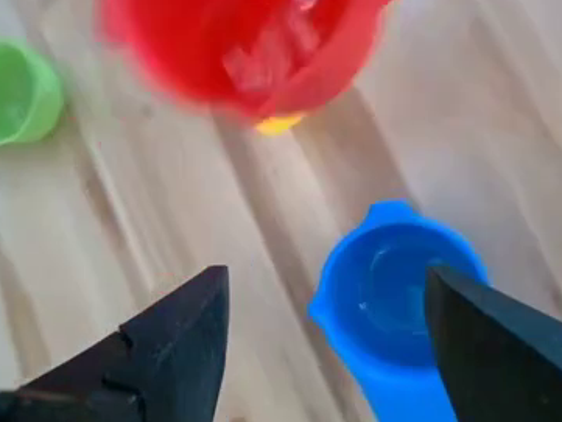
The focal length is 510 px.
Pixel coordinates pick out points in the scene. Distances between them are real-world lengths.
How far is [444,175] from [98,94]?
22.6 centimetres

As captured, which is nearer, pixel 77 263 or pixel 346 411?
pixel 346 411

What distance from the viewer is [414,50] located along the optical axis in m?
0.263

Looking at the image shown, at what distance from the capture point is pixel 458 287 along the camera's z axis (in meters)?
0.092

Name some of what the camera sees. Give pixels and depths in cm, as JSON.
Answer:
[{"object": "blue cup", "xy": [389, 288], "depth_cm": 26.8}]

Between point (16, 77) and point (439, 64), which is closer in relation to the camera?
point (439, 64)

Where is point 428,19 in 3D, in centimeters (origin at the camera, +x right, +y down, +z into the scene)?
(7.7, -10.0, 26.0)

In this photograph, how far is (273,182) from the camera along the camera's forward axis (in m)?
0.293

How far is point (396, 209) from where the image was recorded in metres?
0.224

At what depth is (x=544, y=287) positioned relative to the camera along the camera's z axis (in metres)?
0.245

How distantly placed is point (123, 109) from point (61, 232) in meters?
0.097

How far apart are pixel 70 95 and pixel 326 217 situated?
19.7cm

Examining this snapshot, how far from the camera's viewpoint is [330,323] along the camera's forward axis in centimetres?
23.7

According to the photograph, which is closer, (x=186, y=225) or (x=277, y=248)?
(x=277, y=248)

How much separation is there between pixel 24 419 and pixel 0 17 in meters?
0.407

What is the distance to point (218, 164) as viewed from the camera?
305 millimetres

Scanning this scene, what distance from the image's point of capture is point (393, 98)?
0.268m

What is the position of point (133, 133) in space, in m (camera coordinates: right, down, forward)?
(-0.095, -0.050, 0.326)
